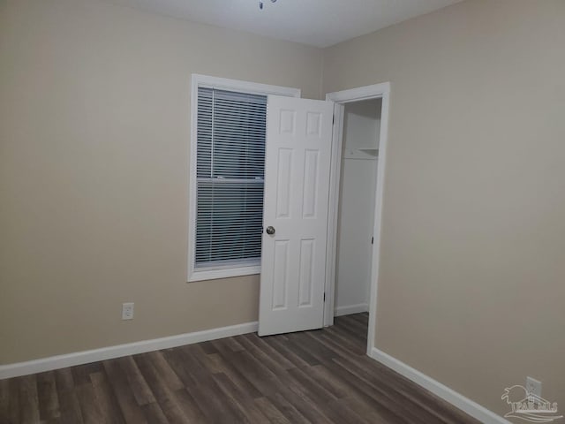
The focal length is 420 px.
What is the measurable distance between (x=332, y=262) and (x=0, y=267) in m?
2.65

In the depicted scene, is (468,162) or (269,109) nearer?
(468,162)

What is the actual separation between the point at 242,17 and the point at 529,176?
2247 millimetres

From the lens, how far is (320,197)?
3809mm

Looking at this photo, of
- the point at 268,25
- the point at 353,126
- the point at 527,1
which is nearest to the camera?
the point at 527,1

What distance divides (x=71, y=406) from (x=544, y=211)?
2945mm

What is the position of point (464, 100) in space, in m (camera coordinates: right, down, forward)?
(1.16, -0.71, 2.66)

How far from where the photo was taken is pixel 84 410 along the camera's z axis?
8.25ft

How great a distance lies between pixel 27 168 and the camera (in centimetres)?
280

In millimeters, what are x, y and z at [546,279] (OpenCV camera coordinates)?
(1412, 362, 2250)

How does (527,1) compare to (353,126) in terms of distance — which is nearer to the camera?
(527,1)

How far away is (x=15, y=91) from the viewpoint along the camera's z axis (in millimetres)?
2723

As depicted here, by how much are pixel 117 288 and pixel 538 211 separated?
2853mm

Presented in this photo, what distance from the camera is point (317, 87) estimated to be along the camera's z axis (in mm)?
3979

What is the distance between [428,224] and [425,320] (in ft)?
2.22

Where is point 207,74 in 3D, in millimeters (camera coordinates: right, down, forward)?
(-602, -1108, 3389)

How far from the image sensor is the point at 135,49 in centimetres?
309

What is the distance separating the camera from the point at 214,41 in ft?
11.1

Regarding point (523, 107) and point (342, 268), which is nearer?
point (523, 107)

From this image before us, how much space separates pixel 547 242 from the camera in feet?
7.34

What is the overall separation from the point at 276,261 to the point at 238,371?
39.2 inches

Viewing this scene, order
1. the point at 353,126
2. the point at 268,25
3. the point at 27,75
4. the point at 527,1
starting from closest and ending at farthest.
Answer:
the point at 527,1
the point at 27,75
the point at 268,25
the point at 353,126

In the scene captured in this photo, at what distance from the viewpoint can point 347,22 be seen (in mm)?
3176
